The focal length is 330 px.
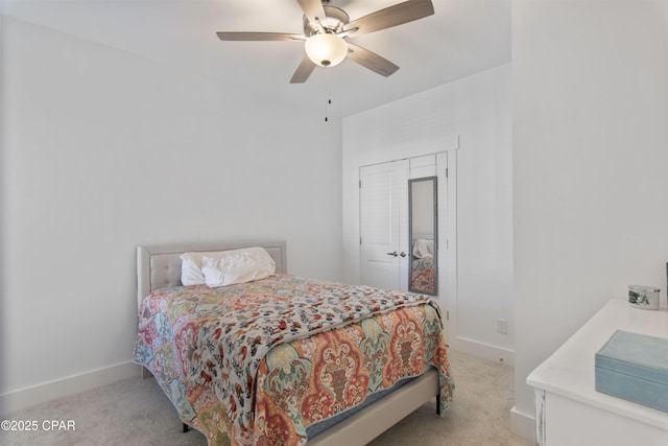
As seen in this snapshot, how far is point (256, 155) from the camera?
366cm

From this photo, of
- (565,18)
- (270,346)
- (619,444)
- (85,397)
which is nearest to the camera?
(619,444)

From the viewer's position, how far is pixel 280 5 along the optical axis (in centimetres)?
212

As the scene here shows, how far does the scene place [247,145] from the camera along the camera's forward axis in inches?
142

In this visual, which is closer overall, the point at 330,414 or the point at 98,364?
the point at 330,414

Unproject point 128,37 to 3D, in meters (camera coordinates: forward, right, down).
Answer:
(2.56, -1.60, -1.45)

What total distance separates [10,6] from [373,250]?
149 inches

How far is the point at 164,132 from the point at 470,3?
8.75ft

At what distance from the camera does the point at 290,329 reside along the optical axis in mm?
1582

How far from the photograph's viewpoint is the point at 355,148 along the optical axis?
4.39 meters

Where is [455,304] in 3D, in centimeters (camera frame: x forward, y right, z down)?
(338, 125, 84)

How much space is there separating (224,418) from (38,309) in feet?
6.11

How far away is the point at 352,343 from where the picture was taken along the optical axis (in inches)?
66.0

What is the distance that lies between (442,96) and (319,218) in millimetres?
2015

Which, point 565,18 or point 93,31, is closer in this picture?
point 565,18

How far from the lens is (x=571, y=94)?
176 centimetres

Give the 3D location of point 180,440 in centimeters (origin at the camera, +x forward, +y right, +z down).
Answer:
(194, -91, 128)

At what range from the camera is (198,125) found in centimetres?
322

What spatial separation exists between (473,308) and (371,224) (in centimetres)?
155

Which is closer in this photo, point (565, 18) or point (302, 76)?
point (565, 18)

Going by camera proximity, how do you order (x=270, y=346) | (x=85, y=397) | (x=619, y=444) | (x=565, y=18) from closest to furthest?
(x=619, y=444)
(x=270, y=346)
(x=565, y=18)
(x=85, y=397)

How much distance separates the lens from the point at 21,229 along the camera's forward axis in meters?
2.31

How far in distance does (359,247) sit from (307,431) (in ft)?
9.68
